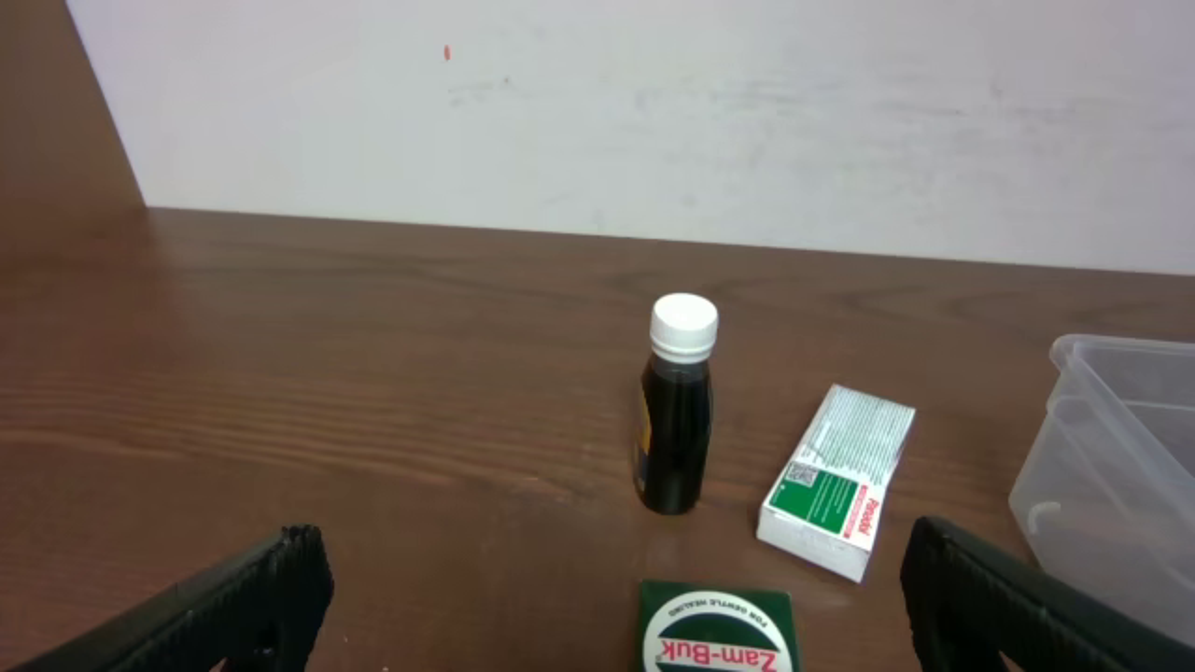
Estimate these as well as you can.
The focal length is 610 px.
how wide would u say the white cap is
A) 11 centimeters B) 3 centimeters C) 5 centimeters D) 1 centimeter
B
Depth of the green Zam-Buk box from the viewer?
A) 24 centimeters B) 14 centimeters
A
